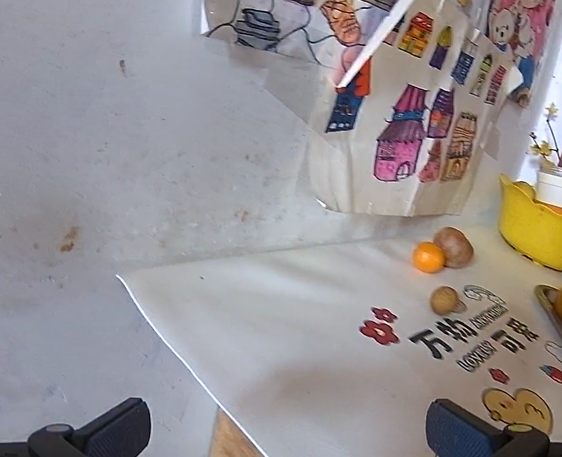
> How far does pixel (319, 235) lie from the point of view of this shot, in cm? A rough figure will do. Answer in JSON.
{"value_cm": 45}
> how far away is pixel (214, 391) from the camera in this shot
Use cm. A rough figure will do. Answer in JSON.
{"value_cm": 23}
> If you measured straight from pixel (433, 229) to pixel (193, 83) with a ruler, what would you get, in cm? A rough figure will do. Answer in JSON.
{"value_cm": 43}
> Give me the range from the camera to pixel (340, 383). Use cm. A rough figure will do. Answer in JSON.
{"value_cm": 25}
